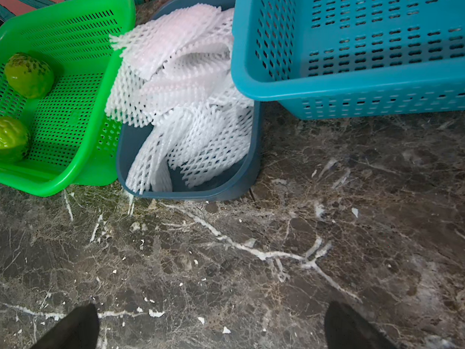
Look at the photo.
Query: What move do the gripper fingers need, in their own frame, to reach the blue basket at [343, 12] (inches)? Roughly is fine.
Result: right by 6, up by 5, forward by 11
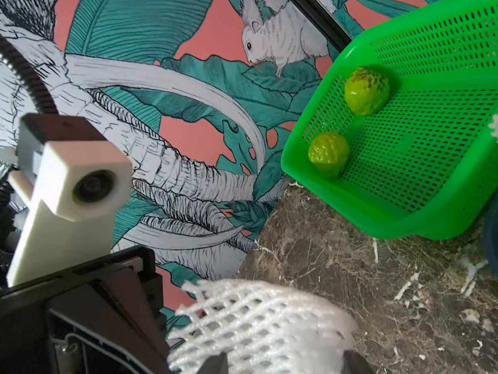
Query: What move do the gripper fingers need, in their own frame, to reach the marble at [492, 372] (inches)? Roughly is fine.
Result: right by 7, down by 5, forward by 3
